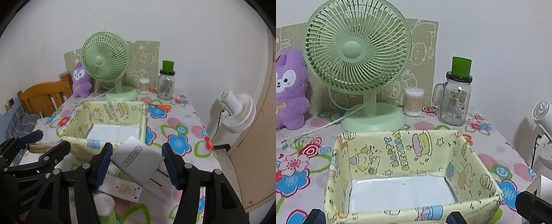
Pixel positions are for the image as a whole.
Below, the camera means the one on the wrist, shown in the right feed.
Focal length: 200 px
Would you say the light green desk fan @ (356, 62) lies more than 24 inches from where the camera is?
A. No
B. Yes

A

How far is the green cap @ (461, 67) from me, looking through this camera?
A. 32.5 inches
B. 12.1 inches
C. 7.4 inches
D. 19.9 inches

D

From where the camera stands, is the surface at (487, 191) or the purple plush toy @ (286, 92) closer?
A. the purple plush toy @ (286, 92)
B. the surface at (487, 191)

B

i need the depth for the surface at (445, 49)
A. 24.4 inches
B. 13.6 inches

A

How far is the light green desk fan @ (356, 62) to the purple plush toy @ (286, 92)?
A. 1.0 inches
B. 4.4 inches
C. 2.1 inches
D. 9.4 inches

D

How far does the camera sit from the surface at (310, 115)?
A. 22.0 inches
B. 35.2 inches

A

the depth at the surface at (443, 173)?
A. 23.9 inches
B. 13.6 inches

B

